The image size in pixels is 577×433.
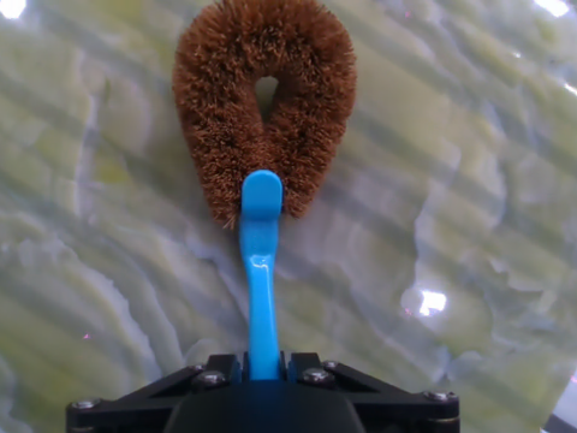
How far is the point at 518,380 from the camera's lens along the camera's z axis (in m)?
0.28

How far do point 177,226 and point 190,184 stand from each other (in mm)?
22

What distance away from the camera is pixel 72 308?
26.1 cm

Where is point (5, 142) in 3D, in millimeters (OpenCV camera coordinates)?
(-138, -36, 262)

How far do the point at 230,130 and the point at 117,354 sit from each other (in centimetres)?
12.9

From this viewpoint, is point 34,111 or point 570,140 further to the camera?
point 570,140

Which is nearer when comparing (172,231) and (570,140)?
(172,231)

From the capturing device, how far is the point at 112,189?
10.45 inches

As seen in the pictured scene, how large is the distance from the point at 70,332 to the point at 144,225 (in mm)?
62

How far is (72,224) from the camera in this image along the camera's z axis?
263mm

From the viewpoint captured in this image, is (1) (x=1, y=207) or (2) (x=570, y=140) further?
(2) (x=570, y=140)

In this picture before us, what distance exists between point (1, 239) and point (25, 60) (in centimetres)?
8.8

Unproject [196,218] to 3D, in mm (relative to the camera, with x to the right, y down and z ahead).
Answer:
(-46, 1, 268)

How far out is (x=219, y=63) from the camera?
0.20m

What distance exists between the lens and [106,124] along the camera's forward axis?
26.6 centimetres

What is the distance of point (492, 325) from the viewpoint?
27.9 cm

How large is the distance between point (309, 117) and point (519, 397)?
18.2 centimetres

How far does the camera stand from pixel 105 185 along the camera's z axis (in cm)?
26.5

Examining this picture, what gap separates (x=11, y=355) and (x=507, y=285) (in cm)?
24.7

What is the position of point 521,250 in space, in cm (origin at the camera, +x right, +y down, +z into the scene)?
(11.9, 1.7, 28.2)

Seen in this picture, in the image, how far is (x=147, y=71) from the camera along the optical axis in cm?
27.0
